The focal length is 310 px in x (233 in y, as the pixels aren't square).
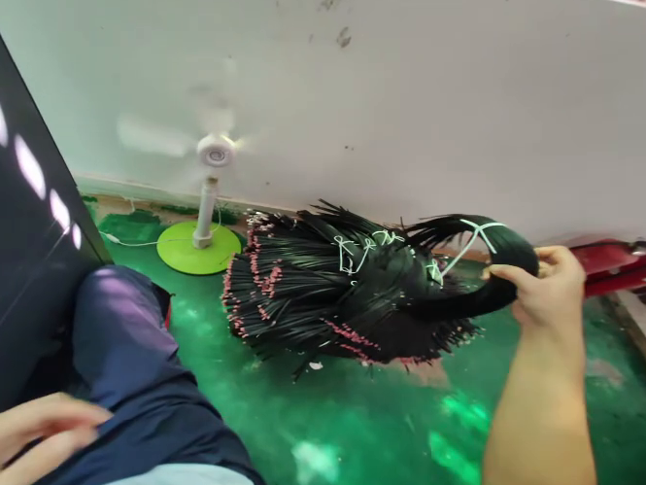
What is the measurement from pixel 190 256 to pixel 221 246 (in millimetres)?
124

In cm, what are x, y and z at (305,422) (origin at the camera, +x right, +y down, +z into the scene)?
(-5.2, 70.0, 87.6)

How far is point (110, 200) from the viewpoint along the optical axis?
1040 mm

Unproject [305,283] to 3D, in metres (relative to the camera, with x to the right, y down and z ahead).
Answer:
(-0.044, 0.127, 0.716)

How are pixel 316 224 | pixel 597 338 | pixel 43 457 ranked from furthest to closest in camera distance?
pixel 597 338, pixel 316 224, pixel 43 457

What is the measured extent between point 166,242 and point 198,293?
0.291 m

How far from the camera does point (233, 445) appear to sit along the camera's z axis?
368 millimetres

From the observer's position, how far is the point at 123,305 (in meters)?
0.424

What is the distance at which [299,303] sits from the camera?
28.50 inches

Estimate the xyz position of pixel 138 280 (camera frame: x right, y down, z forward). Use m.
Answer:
(-0.334, 0.091, 0.498)

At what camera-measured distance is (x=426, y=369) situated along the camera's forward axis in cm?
118.4

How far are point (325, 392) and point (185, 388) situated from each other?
0.694m

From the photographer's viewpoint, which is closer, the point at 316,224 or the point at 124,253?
the point at 316,224

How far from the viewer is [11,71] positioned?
226 millimetres

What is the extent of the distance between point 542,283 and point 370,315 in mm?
357

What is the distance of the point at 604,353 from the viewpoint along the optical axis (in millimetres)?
1718

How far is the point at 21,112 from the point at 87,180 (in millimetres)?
833

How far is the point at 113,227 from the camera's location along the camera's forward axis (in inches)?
40.71

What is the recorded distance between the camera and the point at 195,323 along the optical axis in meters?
0.923

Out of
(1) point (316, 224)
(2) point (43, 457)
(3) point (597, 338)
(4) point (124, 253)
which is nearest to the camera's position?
(2) point (43, 457)

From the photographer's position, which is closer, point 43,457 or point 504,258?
point 43,457

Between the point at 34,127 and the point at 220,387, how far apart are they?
0.916m

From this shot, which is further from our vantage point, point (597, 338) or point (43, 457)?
point (597, 338)
